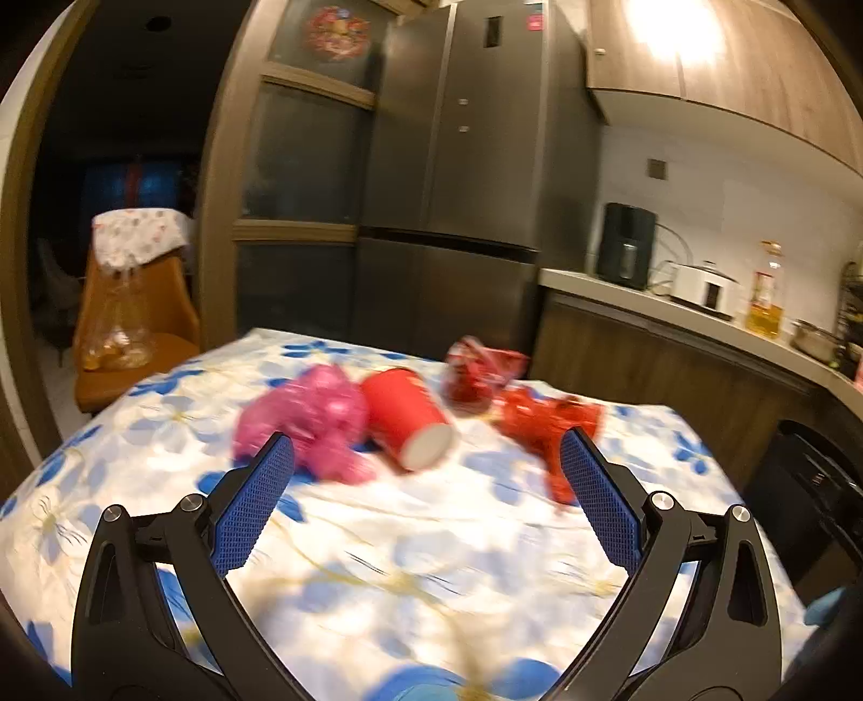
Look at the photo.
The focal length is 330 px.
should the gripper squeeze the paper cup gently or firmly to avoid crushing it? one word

gently

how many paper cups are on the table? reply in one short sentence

there is one paper cup on the table.

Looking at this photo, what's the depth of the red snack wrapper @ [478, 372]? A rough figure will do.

34 centimetres

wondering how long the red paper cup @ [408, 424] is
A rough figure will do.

10 centimetres

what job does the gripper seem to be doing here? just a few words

clearing trash off the table

